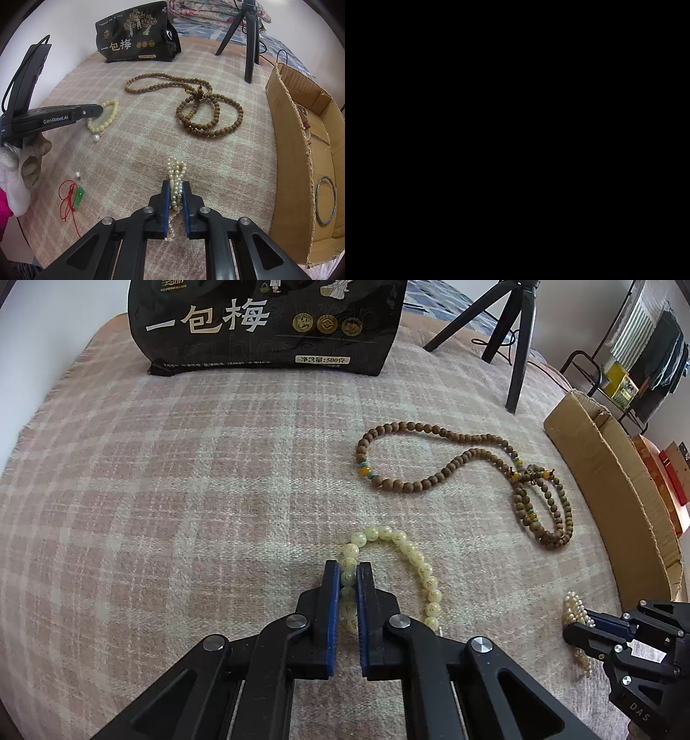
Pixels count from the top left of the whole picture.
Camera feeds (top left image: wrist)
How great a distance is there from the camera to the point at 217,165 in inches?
5.06

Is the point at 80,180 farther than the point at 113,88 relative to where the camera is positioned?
No

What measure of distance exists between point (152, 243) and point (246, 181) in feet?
0.354

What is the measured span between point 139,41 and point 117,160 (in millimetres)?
278

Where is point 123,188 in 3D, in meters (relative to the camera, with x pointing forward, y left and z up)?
(0.127, 0.051, -0.040)

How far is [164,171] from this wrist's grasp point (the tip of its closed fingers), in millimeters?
18

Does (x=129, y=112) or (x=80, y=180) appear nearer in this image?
(x=80, y=180)

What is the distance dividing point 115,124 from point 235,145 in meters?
0.155

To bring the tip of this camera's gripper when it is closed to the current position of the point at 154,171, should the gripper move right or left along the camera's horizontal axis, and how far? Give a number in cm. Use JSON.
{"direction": "left", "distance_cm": 2.0}

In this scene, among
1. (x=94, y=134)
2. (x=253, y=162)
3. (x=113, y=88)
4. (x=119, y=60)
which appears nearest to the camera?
(x=253, y=162)

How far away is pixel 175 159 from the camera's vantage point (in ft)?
0.442

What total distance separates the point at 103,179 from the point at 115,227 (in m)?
0.085

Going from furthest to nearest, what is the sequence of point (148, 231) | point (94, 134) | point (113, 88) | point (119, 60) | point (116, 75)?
1. point (119, 60)
2. point (116, 75)
3. point (113, 88)
4. point (94, 134)
5. point (148, 231)

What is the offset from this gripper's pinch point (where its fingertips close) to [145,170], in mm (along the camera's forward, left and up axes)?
(4, 30, 15)

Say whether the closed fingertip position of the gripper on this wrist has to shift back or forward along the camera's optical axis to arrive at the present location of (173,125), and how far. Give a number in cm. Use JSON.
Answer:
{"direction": "forward", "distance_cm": 2.8}

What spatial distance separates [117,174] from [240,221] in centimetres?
12.5

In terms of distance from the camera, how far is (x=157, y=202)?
0.288 feet

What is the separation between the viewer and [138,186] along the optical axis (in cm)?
12.6

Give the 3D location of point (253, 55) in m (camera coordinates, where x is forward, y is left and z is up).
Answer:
(0.172, -0.156, 0.183)

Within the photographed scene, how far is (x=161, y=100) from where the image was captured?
0.182 metres

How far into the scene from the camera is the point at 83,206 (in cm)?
11.9

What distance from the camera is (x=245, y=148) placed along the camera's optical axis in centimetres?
13.4

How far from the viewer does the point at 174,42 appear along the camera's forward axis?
23.1 cm

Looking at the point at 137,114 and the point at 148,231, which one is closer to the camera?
the point at 148,231

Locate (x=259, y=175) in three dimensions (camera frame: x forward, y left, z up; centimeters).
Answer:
(11.7, -9.1, -2.8)

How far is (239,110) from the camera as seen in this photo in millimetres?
159

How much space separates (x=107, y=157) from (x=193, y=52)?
31.7 cm
